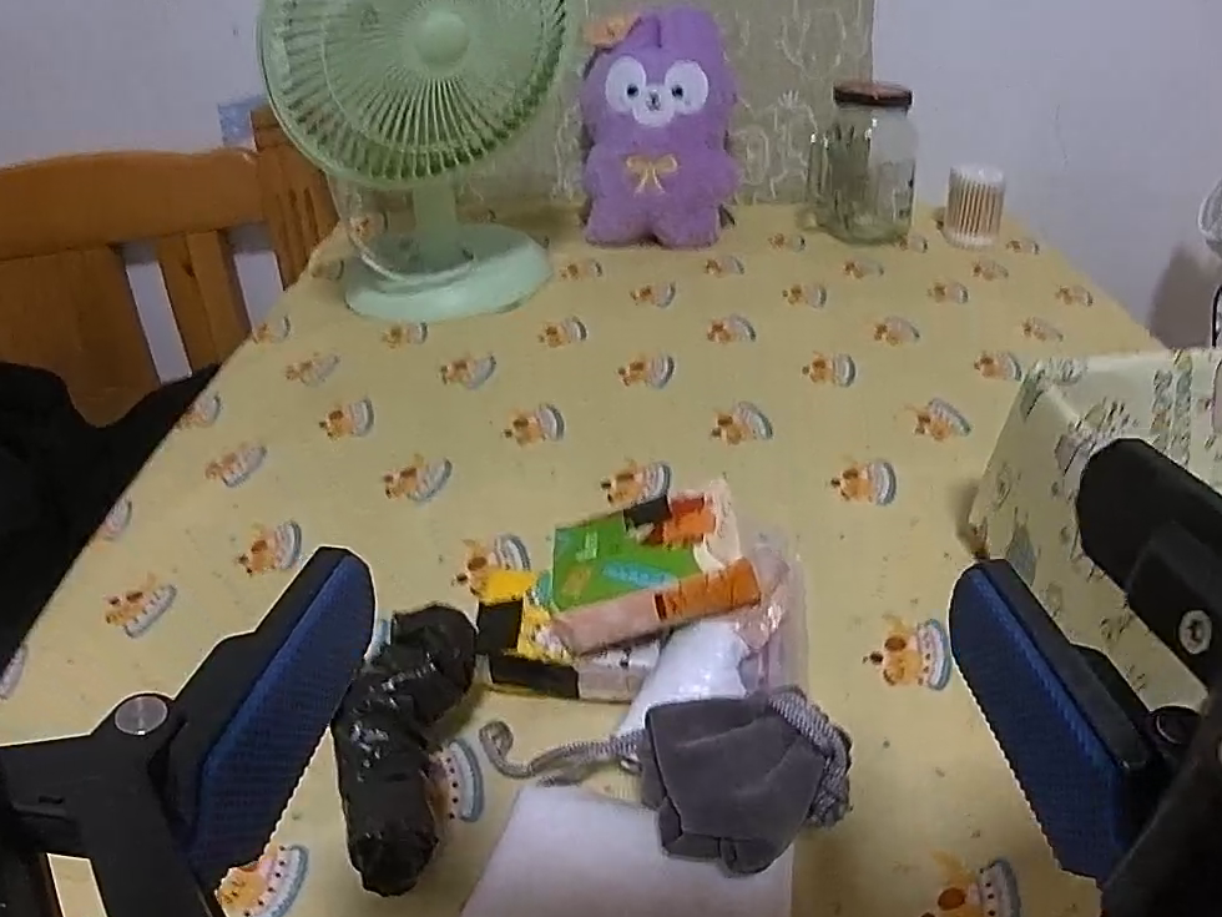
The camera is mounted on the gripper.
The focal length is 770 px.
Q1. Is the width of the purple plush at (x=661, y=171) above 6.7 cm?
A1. yes

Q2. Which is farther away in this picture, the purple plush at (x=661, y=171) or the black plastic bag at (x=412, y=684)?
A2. the purple plush

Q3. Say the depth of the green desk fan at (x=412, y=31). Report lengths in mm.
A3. 425 mm

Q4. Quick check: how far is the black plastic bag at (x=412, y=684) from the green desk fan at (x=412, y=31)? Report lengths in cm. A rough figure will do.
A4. 37 cm

